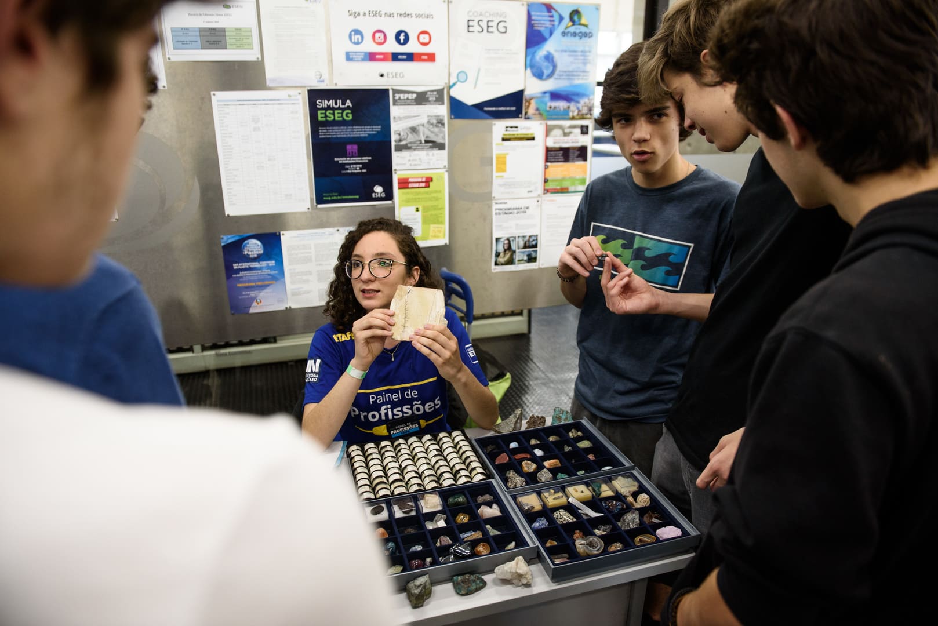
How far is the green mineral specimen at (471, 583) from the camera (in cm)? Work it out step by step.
Edges: (452, 587), (485, 580)
Real span ≈ 7.7 cm
Apparent span = √((485 − 452)² + (587 − 580)²) = 34 px
Focal length ≈ 560 px
Depth = focal length × real span ÷ apparent span = 560 × 7.7 ÷ 34 = 126.8 cm
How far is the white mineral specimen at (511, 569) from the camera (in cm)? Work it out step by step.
Edges: (494, 572), (531, 572)
Real span ≈ 8.7 cm
Apparent span = 531 − 494 = 37 px
Depth = focal length × real span ÷ apparent span = 560 × 8.7 ÷ 37 = 131.7 cm
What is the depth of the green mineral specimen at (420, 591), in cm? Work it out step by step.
Edges: (419, 576), (418, 607)
Real span ≈ 7.1 cm
Apparent span = √((419 − 418)² + (607 − 576)²) = 31 px
Depth = focal length × real span ÷ apparent span = 560 × 7.1 ÷ 31 = 128.3 cm
